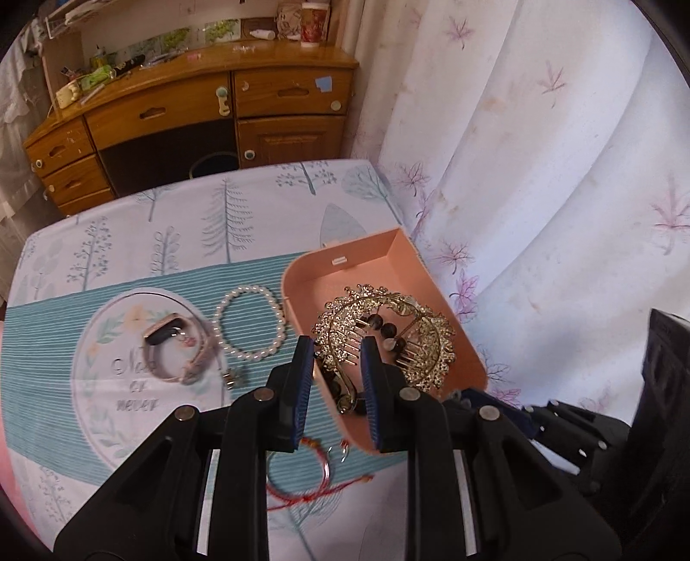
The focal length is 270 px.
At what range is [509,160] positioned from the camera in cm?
27.9

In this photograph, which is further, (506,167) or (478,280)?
(478,280)

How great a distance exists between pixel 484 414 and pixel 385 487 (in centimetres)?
18.2

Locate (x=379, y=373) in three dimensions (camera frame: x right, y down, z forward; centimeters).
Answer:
(1.5, 3.6, 9.0)

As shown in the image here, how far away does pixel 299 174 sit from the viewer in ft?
1.18

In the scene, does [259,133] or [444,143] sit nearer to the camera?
[444,143]

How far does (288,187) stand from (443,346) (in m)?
0.28

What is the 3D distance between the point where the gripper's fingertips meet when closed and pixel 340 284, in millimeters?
144

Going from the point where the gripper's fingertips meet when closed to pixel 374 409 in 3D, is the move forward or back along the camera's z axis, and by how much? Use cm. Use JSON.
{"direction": "back", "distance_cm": 5.6}

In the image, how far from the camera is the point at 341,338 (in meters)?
0.14

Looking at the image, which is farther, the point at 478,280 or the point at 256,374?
the point at 478,280

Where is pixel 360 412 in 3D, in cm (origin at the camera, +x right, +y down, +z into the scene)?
(1.9, 11.8, 20.2)

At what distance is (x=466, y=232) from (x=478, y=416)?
419 millimetres

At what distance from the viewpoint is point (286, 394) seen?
0.08 metres

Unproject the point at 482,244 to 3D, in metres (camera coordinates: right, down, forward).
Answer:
(0.249, -0.049, 0.411)

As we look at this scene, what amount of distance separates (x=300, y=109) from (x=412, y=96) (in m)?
0.40

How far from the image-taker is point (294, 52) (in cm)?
59.3

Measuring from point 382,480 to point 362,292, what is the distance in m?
0.17

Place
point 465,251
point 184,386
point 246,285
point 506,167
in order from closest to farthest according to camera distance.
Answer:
point 184,386
point 246,285
point 506,167
point 465,251

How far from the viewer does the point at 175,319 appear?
0.676 feet

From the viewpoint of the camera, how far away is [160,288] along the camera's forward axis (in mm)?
240

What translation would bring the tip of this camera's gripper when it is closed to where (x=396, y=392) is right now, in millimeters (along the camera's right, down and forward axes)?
(19, 5, -51)

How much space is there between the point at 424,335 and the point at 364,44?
0.79m

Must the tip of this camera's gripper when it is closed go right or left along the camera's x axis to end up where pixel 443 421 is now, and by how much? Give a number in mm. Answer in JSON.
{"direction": "right", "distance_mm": 30}

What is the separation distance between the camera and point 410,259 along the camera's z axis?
260 mm

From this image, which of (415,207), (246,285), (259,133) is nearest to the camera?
(246,285)

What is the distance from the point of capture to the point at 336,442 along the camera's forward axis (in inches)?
7.56
